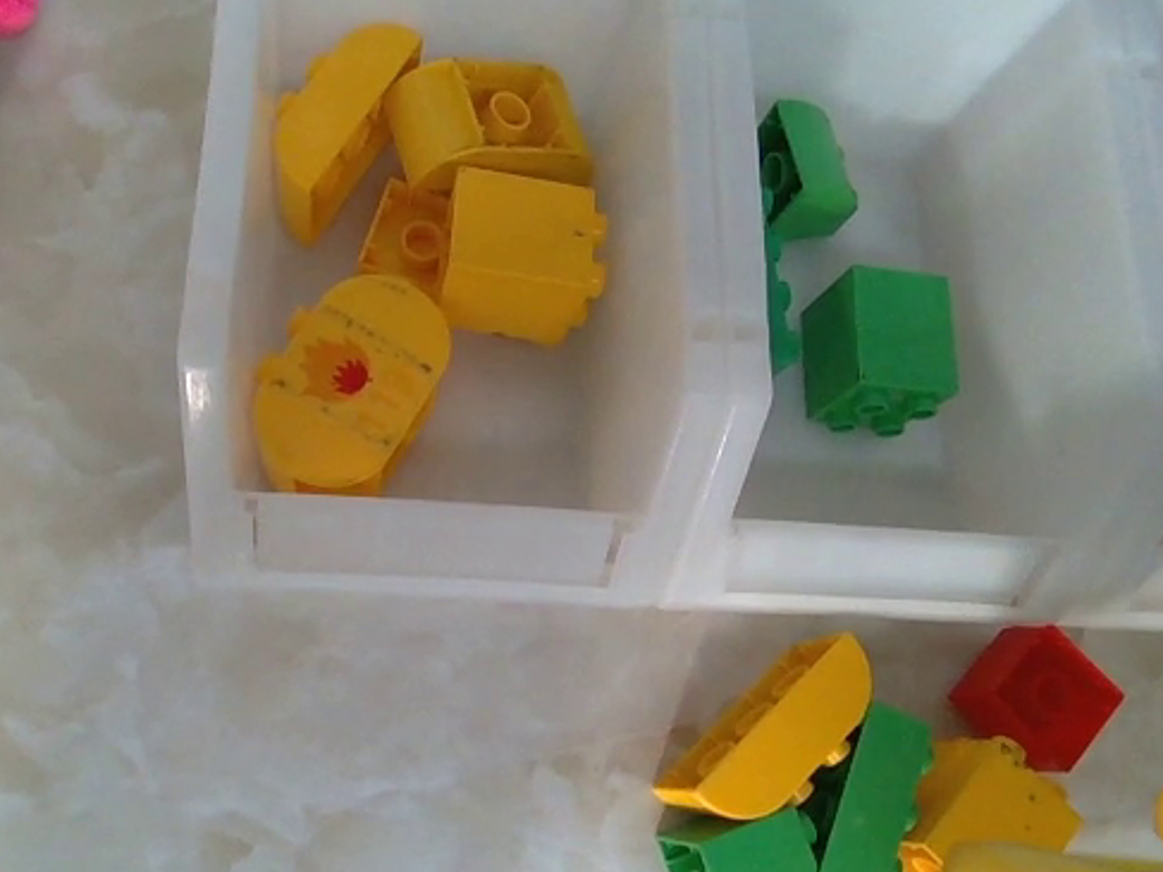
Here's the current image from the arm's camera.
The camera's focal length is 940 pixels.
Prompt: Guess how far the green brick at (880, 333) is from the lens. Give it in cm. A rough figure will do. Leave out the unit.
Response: 27

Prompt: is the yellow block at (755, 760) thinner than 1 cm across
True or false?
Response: false

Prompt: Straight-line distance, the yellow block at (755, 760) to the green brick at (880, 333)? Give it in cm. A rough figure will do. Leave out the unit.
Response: 13

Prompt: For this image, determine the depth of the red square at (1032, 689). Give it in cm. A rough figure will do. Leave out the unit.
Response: 27

